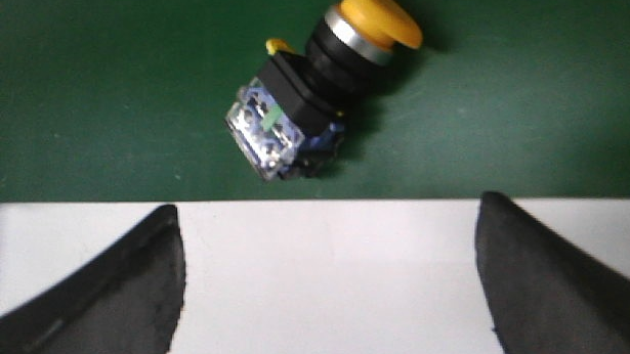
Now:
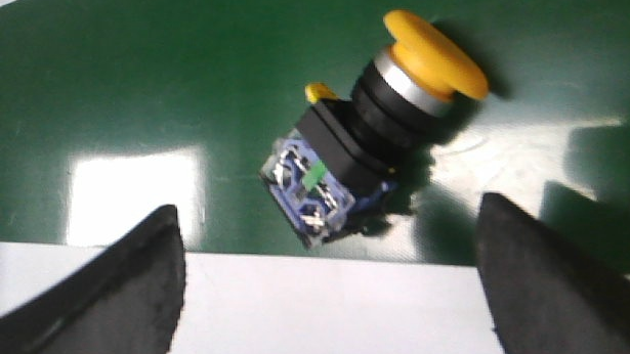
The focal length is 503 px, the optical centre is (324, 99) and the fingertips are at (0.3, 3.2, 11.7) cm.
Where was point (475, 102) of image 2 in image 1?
[414, 53]
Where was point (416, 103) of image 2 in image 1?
[360, 52]
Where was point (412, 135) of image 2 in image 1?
[357, 81]
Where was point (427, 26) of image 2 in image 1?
out of view
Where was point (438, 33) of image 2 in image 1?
out of view
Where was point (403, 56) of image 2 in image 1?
[349, 12]
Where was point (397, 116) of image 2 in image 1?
[343, 62]
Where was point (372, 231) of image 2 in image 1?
[326, 172]
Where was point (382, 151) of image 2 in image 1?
[330, 95]
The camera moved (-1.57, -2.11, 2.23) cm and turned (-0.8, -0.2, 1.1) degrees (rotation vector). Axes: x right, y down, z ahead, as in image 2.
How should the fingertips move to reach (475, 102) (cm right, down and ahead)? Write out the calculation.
Match in image 1: (414, 53)
Lens distortion: small
With the camera's turn undone = (414, 53) rotated by (0.8, 0.2, -1.1) degrees = (415, 44)
Parallax in x = 415 − 475 = -60 px
Pixels from centre = 415 − 324 = 91 px
Depth = (focal length × move right − pixels from centre × move ahead) / parallax = (503 × (-1.57) − 91 × 2.23) / (-60) = (-789.71 − 202.93) / (-60) = -992.64 / (-60) = 16.5 cm
Right of the camera = (x − centre x) × depth / focal length = (475 − 324) × 16.5 / 503 = 5.0 cm
Down from the camera = (y − centre y) × depth / focal length = (102 − 99) × 16.5 / 503 = 0.1 cm
From the fingertips = (right, down, depth) − fingertips = (5.0, 0.1, 16.5) − (0.3, 3.2, 11.7) = (4.7, -3.1, 4.8) cm
Between the fingers? no
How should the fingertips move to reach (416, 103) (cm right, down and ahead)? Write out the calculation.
Match in image 1: (360, 52)
Lens distortion: small
With the camera's turn undone = (360, 52) rotated by (0.8, 0.2, -1.1) degrees = (361, 44)
Parallax in y = 44 − 103 = -59 px
Pixels from centre = 44 − 99 = -55 px
Depth = (focal length × move down − pixels from centre × move ahead) / parallax = (503 × (-2.11) − (-55) × 2.23) / (-59) = (-1061.33 − (-122.65)) / (-59) = -938.68 / (-59) = 15.9 cm
Right of the camera = (x − centre x) × depth / focal length = (416 − 324) × 15.9 / 503 = 2.9 cm
Down from the camera = (y − centre y) × depth / focal length = (103 − 99) × 15.9 / 503 = 0.1 cm
From the fingertips = (right, down, depth) − fingertips = (2.9, 0.1, 15.9) − (0.3, 3.2, 11.7) = (2.6, -3.1, 4.2) cm
Between the fingers? no
